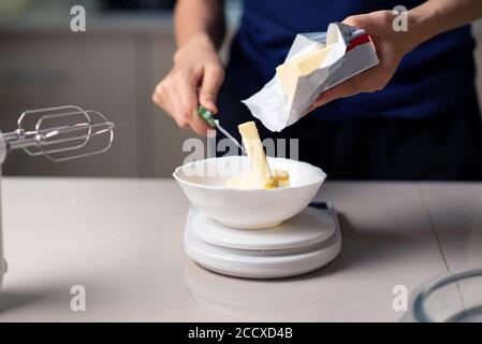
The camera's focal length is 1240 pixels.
need distance the yellow butter @ <257, 165> to the butter wrapper @ <319, 80>
Report lengths in cm. Tell me briefly. Close to 12 cm.
